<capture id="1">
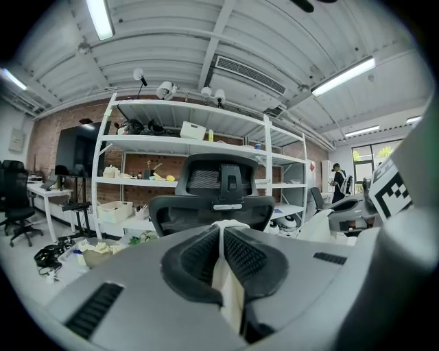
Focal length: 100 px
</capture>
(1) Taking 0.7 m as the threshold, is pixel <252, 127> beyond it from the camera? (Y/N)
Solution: Y
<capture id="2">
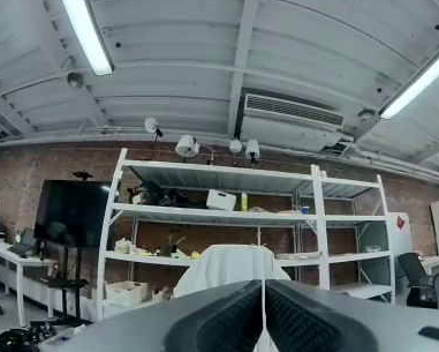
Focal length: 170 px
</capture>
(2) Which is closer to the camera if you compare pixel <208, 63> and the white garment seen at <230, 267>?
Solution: white garment seen at <230, 267>
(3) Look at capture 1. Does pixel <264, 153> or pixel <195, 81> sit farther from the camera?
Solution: pixel <195, 81>
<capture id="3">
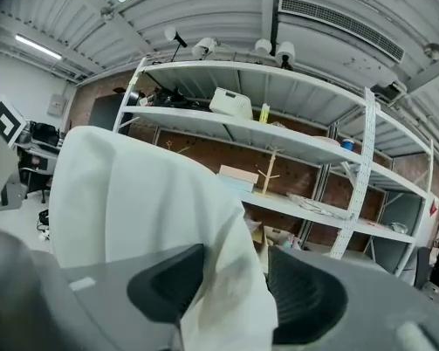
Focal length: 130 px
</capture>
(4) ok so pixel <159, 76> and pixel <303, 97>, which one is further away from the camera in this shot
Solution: pixel <159, 76>
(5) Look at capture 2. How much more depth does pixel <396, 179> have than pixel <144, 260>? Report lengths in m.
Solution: 1.03
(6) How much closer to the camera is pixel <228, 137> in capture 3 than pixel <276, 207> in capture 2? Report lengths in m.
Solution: 0.85
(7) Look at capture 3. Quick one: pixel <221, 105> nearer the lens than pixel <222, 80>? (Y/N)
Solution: Y
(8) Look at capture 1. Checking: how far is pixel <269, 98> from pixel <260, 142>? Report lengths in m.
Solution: 0.84
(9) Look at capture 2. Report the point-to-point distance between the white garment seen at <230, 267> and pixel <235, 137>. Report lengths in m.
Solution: 1.96
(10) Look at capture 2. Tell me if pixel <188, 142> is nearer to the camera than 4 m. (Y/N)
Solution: Y
